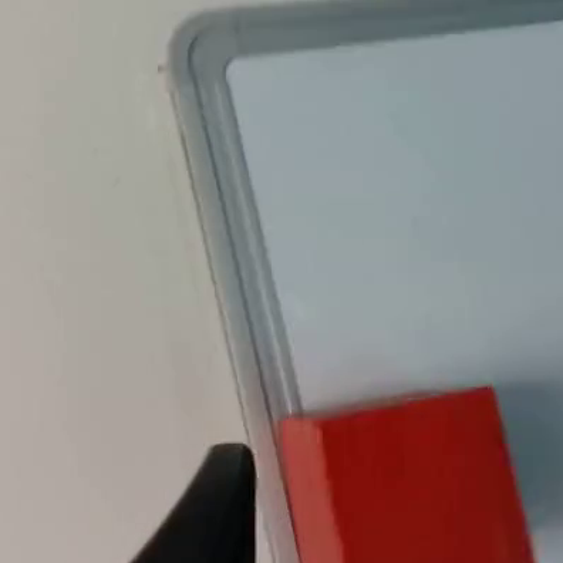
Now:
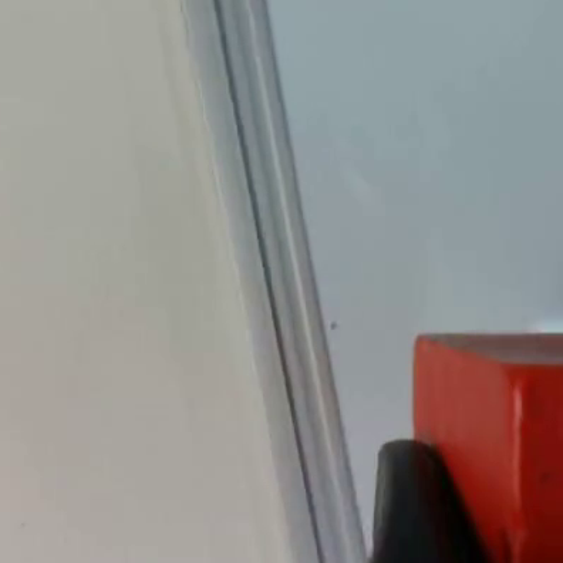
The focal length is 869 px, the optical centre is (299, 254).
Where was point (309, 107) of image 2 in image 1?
[303, 250]
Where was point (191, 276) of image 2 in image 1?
[213, 375]
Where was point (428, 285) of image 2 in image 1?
[389, 382]
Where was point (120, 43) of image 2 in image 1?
[166, 202]
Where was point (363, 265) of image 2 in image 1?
[341, 367]
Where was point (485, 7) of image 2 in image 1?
[427, 181]
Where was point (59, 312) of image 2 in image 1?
[113, 402]
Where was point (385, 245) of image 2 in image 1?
[358, 352]
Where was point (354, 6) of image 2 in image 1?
[335, 179]
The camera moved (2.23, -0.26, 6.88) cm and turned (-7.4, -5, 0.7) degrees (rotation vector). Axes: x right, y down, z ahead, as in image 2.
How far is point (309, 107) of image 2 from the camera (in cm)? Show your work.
Same point in image 1: (303, 250)
Lens distortion: small
With the camera's turn undone = (303, 250) rotated by (7.4, 5, -0.7) degrees = (379, 136)
Shift in x = 379 - 309 = 70 px
Pixels from centre = 379 - 299 = 80 px
Depth = (focal length * move right - pixels from centre * move ahead) / shift = (869 * 2.23 - 80 * 6.88) / 70 = (1937.87 - 550.4) / 70 = 1387.47 / 70 = 19.8 cm
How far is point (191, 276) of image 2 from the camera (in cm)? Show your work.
Same point in image 1: (213, 375)
Lens distortion: small
With the camera's turn undone = (213, 375) rotated by (7.4, 5, -0.7) degrees = (290, 262)
Shift in x = 290 - 191 = 99 px
Pixels from centre = 290 - 299 = -9 px
Depth = (focal length * move right - pixels from centre * move ahead) / shift = (869 * 2.23 - (-9) * 6.88) / 99 = (1937.87 - (-61.92)) / 99 = 1999.79 / 99 = 20.2 cm
